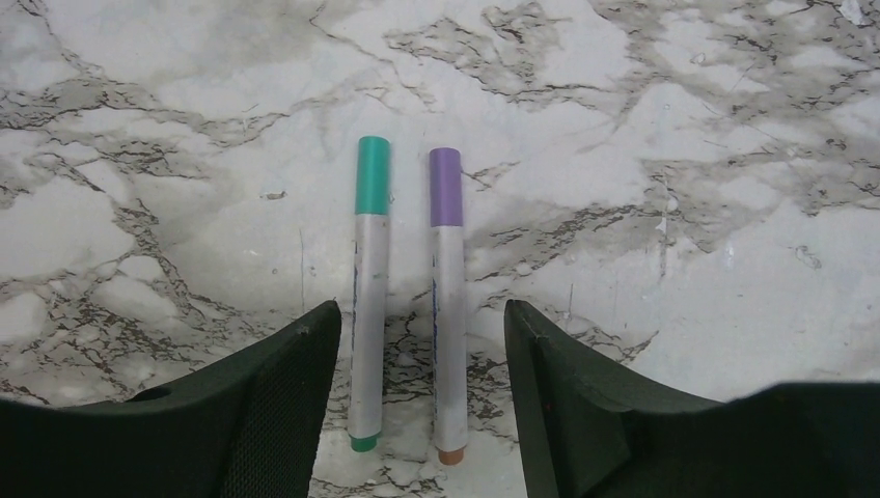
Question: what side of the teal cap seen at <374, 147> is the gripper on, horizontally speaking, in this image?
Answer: right

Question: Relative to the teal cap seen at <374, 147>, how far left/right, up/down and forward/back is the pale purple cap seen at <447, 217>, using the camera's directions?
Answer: 0.029 metres to the right; 0.027 metres down; 0.000 metres forward

